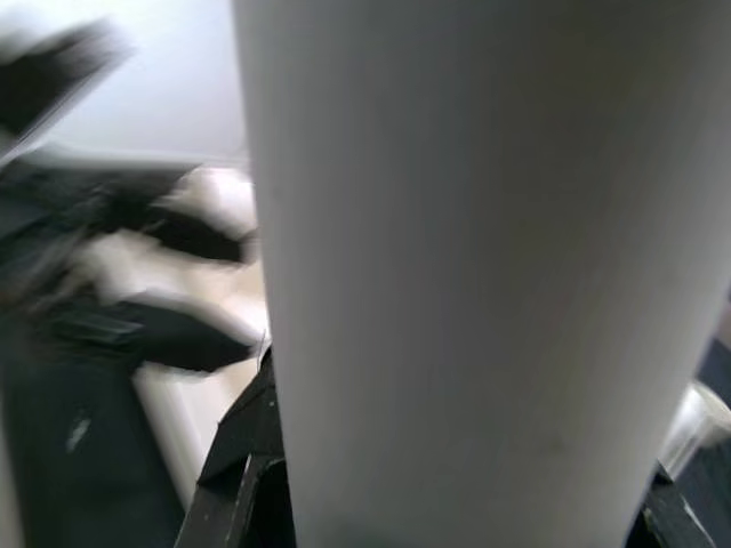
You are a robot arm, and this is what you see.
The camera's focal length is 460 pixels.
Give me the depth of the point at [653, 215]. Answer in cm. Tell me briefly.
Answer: About 4.1 centimeters from the camera.
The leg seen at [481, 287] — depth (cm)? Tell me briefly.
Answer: 4.2 centimeters or so.
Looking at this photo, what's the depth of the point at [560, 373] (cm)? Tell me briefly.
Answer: Close to 4.6 centimeters.
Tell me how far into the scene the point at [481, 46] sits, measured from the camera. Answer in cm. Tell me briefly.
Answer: Roughly 3.6 centimeters from the viewpoint.
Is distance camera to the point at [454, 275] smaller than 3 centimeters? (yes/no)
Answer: no
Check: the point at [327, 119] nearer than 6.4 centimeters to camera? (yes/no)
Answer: yes
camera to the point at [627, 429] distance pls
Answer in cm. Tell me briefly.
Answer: 5.2 centimeters or so.
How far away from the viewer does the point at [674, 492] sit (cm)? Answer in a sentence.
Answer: I'd say 6.4 centimeters.
